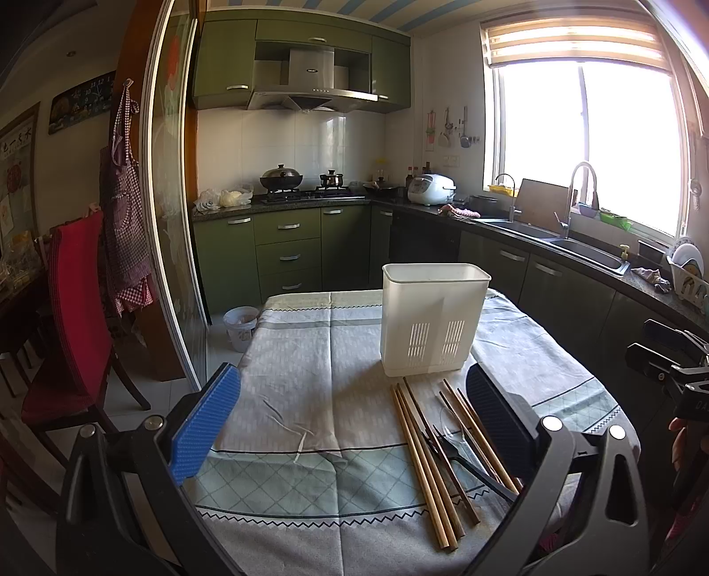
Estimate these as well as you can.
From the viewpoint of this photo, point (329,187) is 7 ft away.
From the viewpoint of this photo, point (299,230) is 6 ft away.
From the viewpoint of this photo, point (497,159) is 5 ft away.
